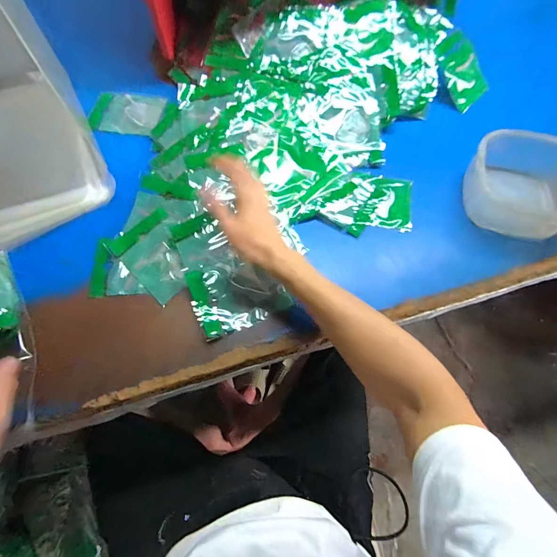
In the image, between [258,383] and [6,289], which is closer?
[6,289]

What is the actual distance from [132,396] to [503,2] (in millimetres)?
1370

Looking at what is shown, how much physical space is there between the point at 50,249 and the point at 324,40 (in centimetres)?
58.5

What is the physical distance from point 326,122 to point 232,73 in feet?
0.66

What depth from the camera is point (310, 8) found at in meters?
0.57

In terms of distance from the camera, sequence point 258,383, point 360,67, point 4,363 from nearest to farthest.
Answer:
point 4,363
point 360,67
point 258,383

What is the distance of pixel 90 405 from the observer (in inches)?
16.02

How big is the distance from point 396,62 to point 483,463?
0.62m

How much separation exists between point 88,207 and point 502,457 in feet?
2.07

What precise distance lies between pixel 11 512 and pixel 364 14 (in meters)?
1.52

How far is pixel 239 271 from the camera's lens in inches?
18.59

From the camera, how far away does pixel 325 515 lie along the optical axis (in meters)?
0.43

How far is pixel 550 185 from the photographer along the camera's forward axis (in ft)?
1.62

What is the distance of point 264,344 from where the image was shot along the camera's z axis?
0.43 meters

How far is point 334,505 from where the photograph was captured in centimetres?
52.5

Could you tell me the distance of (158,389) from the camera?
1.351 ft

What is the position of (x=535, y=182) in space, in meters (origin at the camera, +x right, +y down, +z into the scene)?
(0.412, -0.154, 0.508)

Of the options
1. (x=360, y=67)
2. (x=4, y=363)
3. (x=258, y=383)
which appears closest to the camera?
(x=4, y=363)

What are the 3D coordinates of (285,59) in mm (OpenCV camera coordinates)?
(13, -394, 567)

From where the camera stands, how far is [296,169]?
0.51 metres

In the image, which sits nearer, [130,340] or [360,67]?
[130,340]

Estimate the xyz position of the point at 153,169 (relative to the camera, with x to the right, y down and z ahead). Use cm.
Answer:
(-21.7, -19.0, 55.1)

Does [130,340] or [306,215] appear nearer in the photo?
[130,340]
